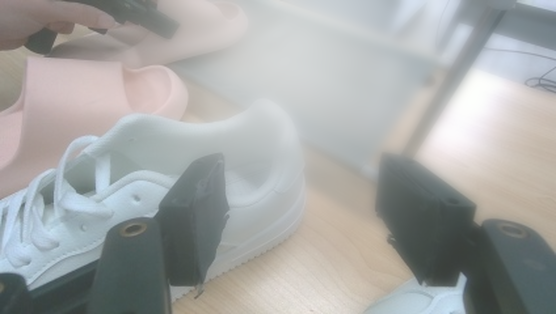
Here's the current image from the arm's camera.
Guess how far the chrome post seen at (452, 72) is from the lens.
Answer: 17.6 cm
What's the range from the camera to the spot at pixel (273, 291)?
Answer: 20.7 cm
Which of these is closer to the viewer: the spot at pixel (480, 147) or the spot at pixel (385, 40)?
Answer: the spot at pixel (480, 147)
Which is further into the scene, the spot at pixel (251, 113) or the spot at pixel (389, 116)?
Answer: the spot at pixel (389, 116)
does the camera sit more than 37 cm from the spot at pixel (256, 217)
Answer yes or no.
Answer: no
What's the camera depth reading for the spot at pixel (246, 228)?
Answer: 18.1 cm
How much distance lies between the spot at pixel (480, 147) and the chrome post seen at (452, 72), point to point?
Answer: 18.6 cm
